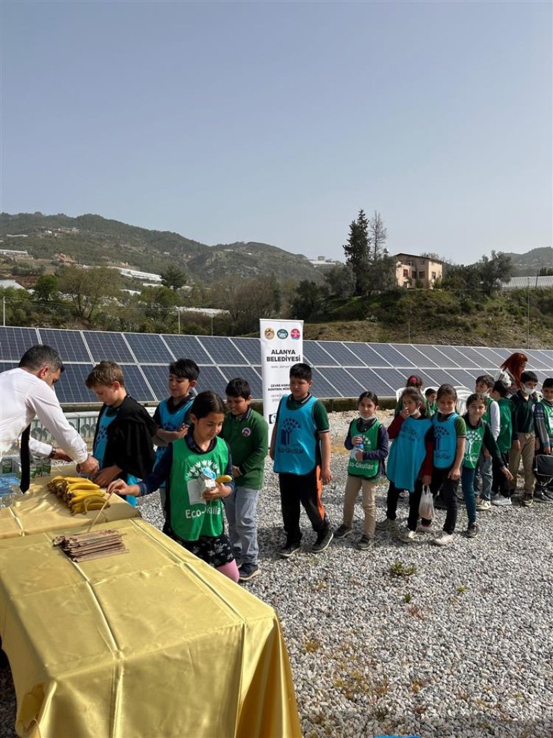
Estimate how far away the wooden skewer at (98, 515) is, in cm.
357.5
